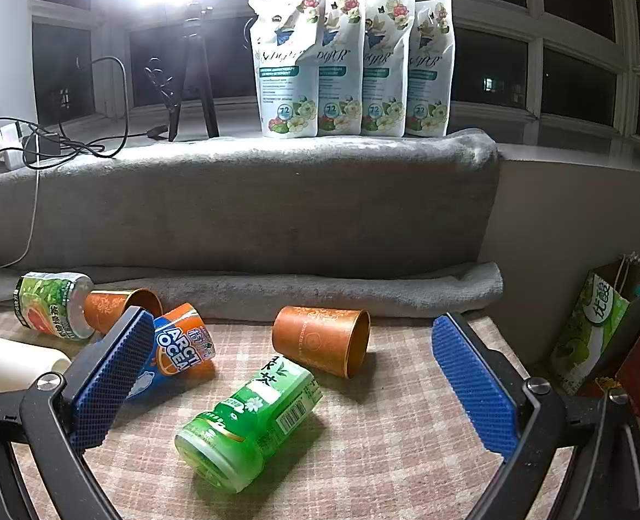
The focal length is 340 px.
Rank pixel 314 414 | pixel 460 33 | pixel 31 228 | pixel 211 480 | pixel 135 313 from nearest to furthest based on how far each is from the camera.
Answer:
pixel 135 313 → pixel 211 480 → pixel 314 414 → pixel 31 228 → pixel 460 33

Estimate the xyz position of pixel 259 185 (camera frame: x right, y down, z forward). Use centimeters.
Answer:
(-6.4, -7.9, 35.0)

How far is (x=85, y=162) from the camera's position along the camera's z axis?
32.7 centimetres

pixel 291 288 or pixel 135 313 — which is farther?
pixel 291 288

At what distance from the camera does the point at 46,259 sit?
37.8 centimetres

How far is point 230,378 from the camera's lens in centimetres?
31.5

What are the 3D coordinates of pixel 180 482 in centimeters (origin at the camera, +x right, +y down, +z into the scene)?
(-10.4, 18.2, 20.9)

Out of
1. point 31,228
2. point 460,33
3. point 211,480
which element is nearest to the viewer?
point 211,480

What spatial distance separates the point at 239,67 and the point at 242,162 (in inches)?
31.58

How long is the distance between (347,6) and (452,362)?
449 millimetres

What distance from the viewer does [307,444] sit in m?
0.26

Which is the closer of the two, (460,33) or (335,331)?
(335,331)

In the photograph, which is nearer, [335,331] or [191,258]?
[335,331]

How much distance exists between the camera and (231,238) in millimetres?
379

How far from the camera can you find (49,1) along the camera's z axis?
0.44 meters

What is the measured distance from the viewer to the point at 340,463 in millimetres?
238

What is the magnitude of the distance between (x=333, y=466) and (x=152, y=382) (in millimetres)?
177

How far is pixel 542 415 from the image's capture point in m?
0.06

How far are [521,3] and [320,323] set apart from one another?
135.4cm

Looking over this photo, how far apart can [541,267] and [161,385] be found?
1.763ft

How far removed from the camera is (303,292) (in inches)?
14.71

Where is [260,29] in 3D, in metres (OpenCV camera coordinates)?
(-0.080, -0.322, 0.388)

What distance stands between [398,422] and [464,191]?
0.866 ft
